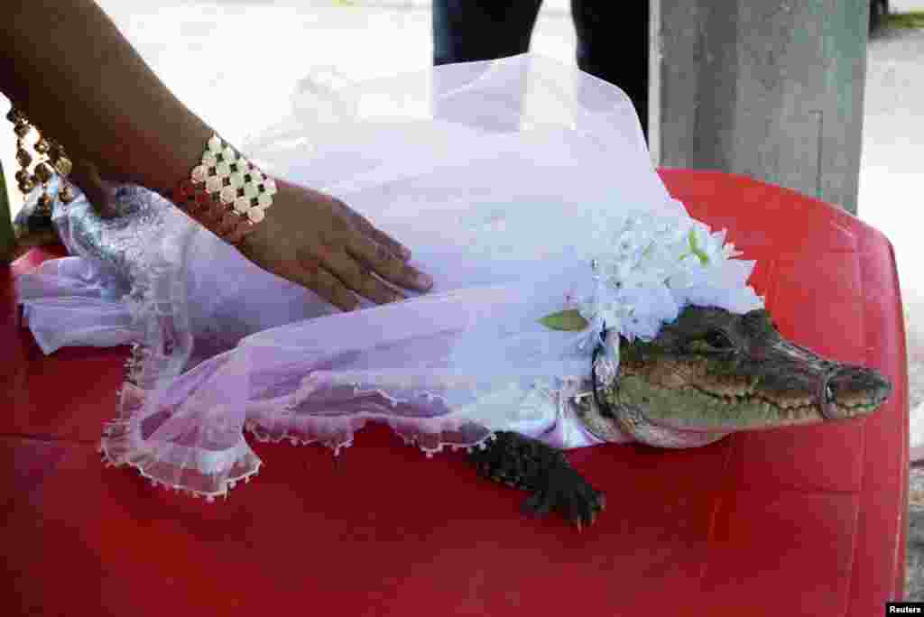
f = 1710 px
Camera-to-white tulle veil range?
a) 0.67 metres b) 0.46 metres c) 1.42 metres d) 0.97 metres
Answer: c
Let me know the depth of the alligator.
a) 1.37 metres b) 0.84 metres c) 3.60 metres d) 2.22 metres
Answer: a
Please, the length of the white flower arrangement?
a) 0.09 metres b) 0.17 metres c) 0.33 metres
Answer: b
Grasp planning: width of the beaded gold bracelet @ (226, 192)?
a) 0.07 metres b) 0.04 metres
Answer: a
depth from camera for the beaded gold bracelet @ (226, 192)
a) 2.23 metres b) 3.60 metres c) 1.38 metres
Answer: c
Camera distance of the white flower arrangement?
a) 0.74 metres b) 1.40 metres c) 5.01 metres d) 2.65 metres
Answer: b
